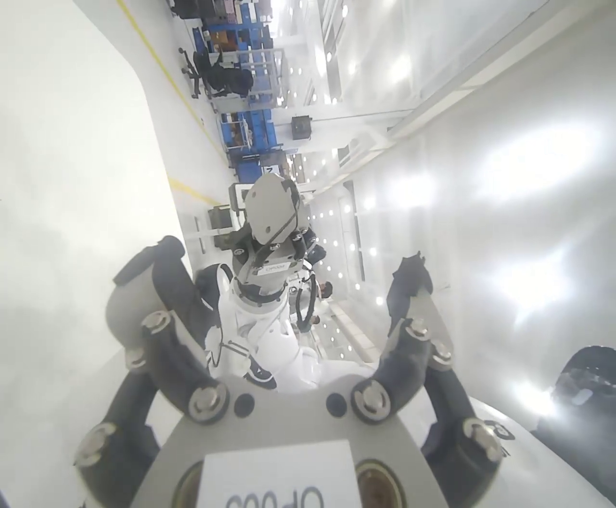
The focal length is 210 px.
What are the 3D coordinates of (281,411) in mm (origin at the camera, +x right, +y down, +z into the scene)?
(-4, 47, 63)

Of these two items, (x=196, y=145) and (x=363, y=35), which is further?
(x=363, y=35)

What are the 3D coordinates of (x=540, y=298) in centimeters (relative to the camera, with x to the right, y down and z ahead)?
(251.0, 47.4, 220.1)

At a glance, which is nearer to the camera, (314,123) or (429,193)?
(429,193)

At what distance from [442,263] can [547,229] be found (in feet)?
5.504

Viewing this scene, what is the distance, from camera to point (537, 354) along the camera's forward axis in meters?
2.465

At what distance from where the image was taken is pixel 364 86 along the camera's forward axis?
5.057 meters

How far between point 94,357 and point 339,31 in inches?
296.44

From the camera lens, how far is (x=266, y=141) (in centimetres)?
507.3

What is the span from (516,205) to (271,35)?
20.415ft

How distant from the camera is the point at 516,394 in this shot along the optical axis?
2.775 m

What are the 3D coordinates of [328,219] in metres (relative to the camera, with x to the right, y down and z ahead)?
(1.124, -1.126, 7.357)

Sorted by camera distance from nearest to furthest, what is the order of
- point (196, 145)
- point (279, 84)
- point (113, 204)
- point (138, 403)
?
point (138, 403)
point (113, 204)
point (196, 145)
point (279, 84)

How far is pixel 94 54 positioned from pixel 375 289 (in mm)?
6373

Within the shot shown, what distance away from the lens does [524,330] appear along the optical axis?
8.329 feet

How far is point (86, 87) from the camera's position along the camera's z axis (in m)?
0.321

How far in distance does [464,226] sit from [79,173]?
3.972 metres

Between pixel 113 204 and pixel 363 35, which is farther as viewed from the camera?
pixel 363 35

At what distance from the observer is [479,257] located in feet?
9.768

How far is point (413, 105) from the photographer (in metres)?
3.923

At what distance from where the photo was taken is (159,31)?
8.784 feet

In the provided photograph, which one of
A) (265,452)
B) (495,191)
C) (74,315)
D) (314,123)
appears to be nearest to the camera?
(265,452)

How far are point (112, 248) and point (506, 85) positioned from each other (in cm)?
388.3
